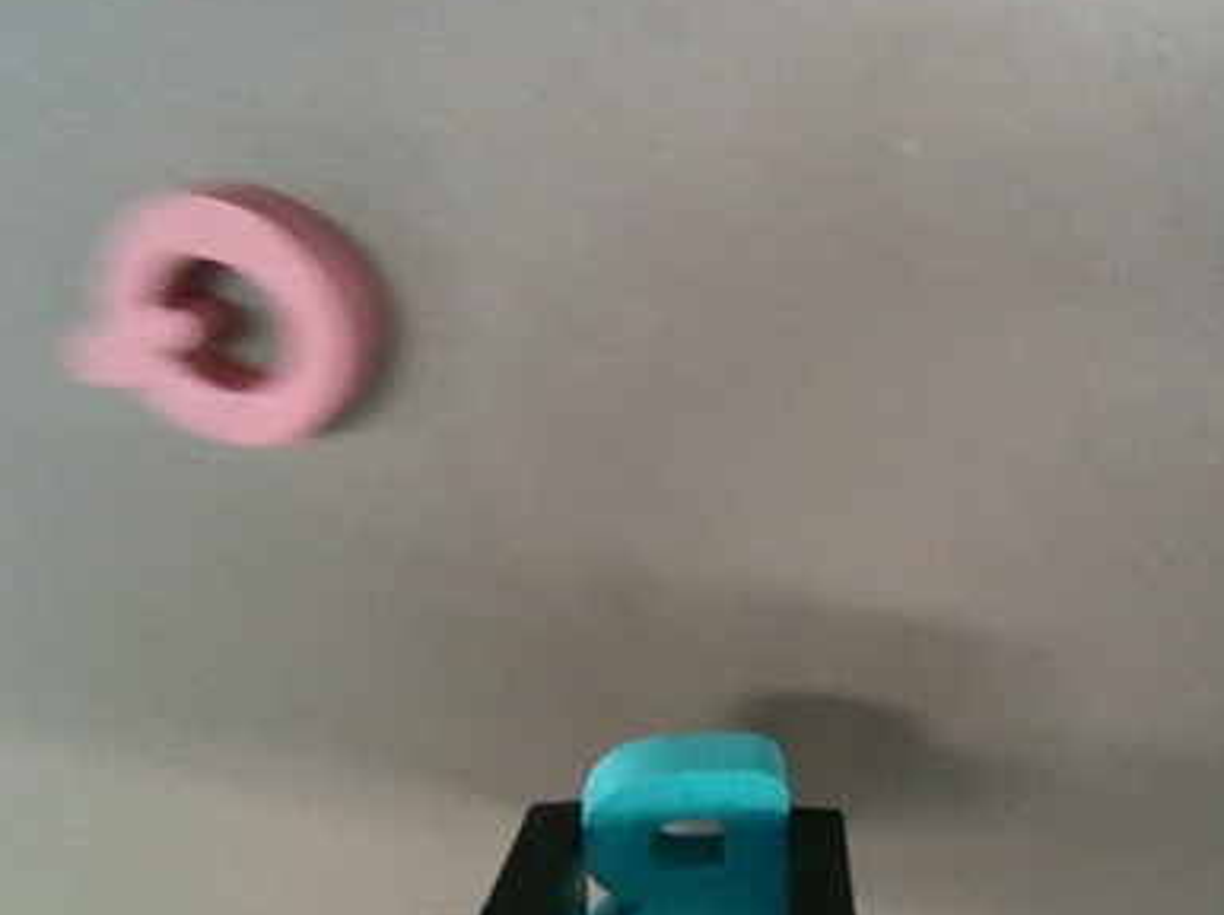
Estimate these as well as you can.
What's the camera depth reading for the red letter? [inches] No need to be exact.
6
Planning a pinch grasp: is the red letter narrower than the 3 inches finger gap?
yes
